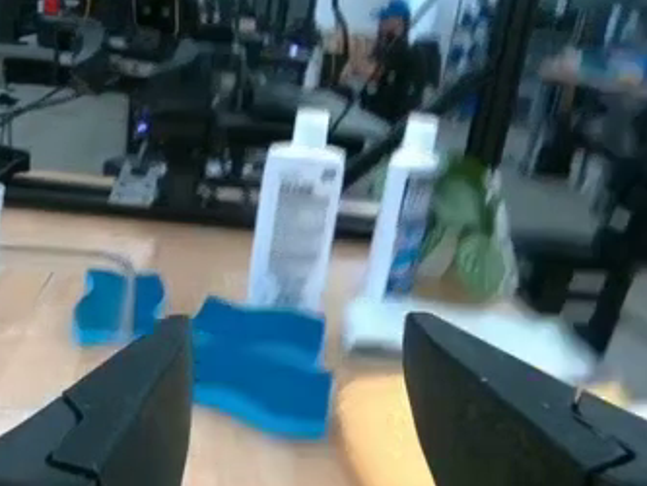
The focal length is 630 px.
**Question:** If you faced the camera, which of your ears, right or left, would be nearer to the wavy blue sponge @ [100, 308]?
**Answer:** right

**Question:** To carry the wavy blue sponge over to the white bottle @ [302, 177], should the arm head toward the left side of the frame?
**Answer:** no

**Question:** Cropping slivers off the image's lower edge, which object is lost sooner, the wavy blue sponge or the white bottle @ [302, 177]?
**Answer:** the wavy blue sponge

